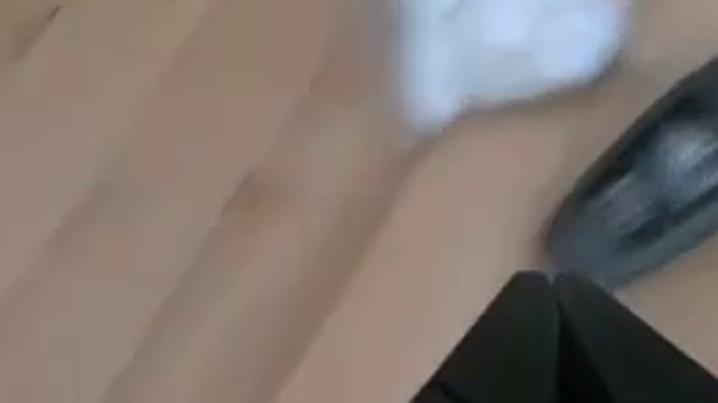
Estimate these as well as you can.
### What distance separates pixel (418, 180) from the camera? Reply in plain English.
In this image, the depth of pixel (418, 180) is roughly 30.9 centimetres.

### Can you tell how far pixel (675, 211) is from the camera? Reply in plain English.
In this image, the depth of pixel (675, 211) is roughly 26.7 centimetres.

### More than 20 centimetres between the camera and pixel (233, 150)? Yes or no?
yes

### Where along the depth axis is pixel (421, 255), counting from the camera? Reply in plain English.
The range from the camera to pixel (421, 255) is 30.2 centimetres.

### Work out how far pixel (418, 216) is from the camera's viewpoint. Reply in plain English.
The camera's distance to pixel (418, 216) comes out to 30.6 centimetres.

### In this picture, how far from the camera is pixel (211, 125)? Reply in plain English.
From the lens, pixel (211, 125) is about 32.1 centimetres away.

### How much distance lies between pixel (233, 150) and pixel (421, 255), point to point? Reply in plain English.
From pixel (233, 150) to pixel (421, 255) it is 7.5 centimetres.

